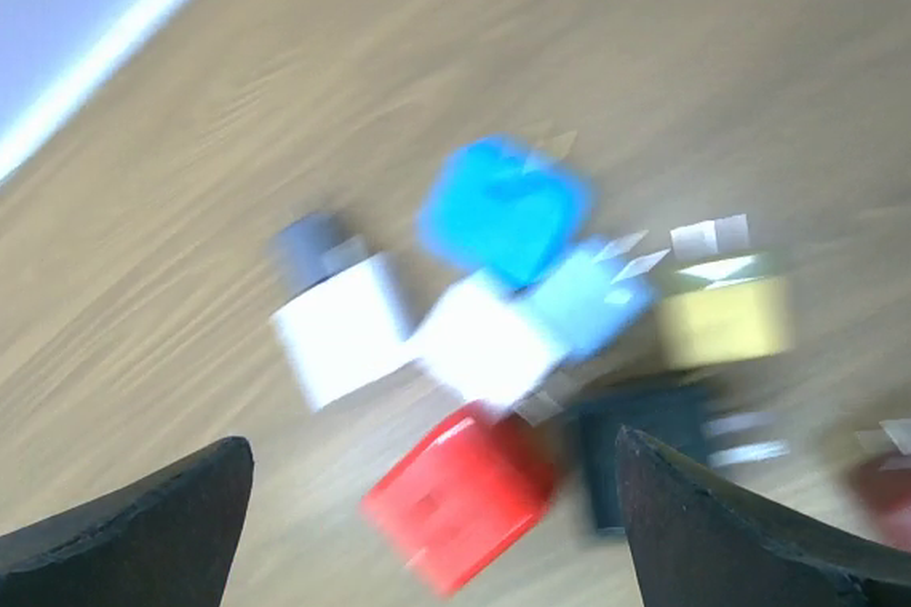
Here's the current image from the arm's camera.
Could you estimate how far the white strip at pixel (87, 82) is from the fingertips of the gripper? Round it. 0.38m
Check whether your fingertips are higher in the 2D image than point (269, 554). yes
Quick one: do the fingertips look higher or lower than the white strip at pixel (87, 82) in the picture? lower
